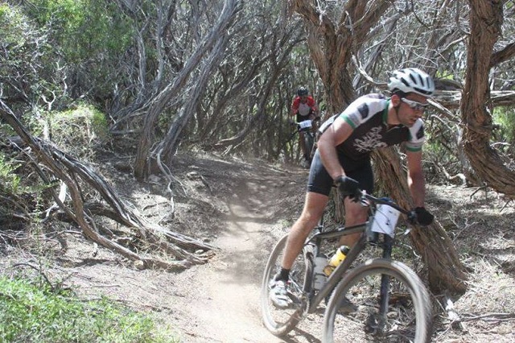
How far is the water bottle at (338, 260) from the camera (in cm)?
369.3
